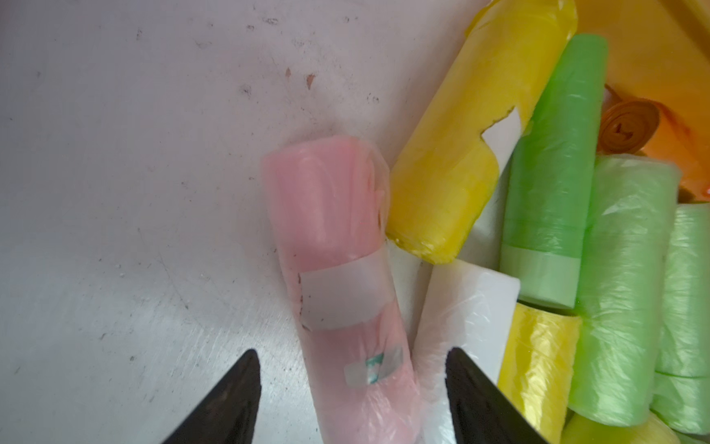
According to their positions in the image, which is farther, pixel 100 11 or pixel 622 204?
pixel 622 204

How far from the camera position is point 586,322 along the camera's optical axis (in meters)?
0.164

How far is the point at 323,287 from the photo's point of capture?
0.111 metres

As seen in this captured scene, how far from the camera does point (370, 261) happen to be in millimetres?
114

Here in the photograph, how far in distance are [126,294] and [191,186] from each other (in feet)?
0.185

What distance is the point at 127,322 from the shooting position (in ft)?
0.425

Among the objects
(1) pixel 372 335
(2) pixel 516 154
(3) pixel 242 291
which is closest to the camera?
(1) pixel 372 335

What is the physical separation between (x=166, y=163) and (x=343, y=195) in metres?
0.092

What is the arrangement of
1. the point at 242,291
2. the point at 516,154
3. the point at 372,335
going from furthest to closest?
the point at 516,154, the point at 242,291, the point at 372,335

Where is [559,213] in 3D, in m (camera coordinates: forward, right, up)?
(0.155, 0.114, 0.005)

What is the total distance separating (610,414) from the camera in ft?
0.533

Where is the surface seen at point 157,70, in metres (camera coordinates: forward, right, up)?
(0.128, -0.096, 0.069)

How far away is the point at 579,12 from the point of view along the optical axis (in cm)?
16.3

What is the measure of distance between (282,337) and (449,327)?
0.089 m

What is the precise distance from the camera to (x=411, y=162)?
5.31 inches

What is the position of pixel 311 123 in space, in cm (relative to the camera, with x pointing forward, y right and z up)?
(14.9, -2.4, 5.1)

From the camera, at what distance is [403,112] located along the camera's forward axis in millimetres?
164

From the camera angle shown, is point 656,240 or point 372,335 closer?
point 372,335

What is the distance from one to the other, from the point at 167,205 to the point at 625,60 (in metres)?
0.283

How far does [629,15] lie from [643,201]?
0.318 ft

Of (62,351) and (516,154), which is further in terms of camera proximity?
(516,154)

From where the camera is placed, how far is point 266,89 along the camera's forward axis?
14.2cm

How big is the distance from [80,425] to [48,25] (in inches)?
6.72
